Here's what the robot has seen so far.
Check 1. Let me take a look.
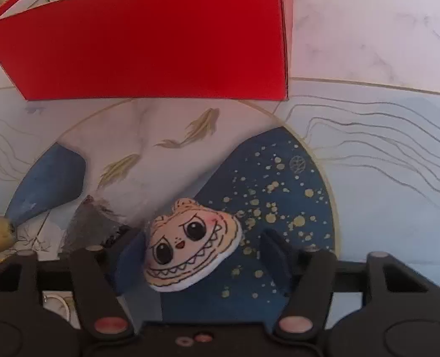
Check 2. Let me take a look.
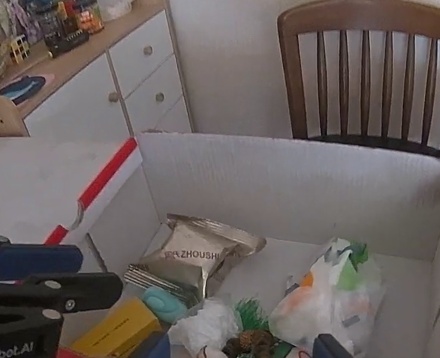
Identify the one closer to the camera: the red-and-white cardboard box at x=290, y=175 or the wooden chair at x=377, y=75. the red-and-white cardboard box
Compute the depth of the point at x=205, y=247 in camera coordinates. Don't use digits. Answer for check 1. one hundred forty-four millimetres
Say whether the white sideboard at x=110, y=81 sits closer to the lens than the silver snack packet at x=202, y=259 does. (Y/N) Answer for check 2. N
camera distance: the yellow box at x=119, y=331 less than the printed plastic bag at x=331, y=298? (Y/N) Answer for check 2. N
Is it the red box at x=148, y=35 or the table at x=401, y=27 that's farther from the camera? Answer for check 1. the table
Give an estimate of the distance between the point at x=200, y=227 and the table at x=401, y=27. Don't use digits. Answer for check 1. three hundred four millimetres
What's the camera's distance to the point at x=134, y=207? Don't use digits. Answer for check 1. two hundred two millimetres
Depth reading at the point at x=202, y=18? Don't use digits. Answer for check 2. one thousand one hundred sixty-eight millimetres
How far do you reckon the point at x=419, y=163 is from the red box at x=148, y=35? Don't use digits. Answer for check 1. two hundred seven millimetres
